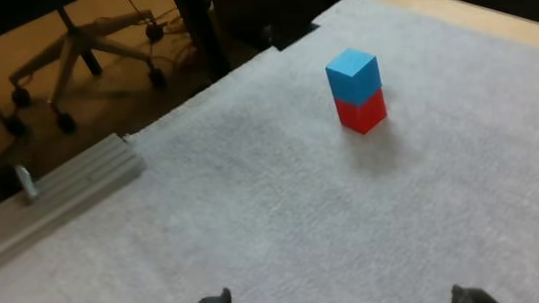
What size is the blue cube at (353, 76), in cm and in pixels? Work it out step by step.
Physical size ~ 6.1 cm
Opposite edges: (347, 49), (360, 104)
Size in pixels = sqrt((360 - 347)**2 + (104 - 49)**2) = 57 px
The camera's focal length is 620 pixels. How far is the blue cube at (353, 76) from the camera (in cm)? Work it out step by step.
Depth = focal length * physical size / size in pixels = 620 * 6.1 / 57 = 66.4 cm
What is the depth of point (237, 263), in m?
0.574
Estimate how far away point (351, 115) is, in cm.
66.9
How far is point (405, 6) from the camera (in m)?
0.864
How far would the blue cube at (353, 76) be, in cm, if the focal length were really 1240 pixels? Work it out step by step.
Depth = focal length * physical size / size in pixels = 1240 * 6.1 / 57 = 132.7 cm
